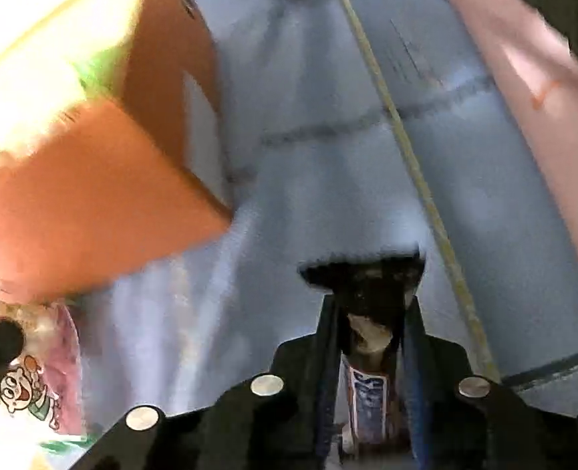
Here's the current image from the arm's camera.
Is the distance from the camera to the point at x=241, y=428 greater than the distance to the point at x=436, y=163? Answer yes or no.
Answer:
No
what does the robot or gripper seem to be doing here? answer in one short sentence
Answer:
it seems to be moving over a cloth-covered surface with a few items on it, maybe to pick something up.
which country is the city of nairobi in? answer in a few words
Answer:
kenya
In this image, which is closer: the spot at pixel x=367, y=389 or the point at x=455, y=295?
Answer:
The spot at pixel x=367, y=389
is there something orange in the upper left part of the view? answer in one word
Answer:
yes
Is it the point at x=315, y=59 or the point at x=548, y=228 that's farther from the camera?
Answer:
The point at x=315, y=59
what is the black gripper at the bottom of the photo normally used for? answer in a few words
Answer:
grasping and moving objects
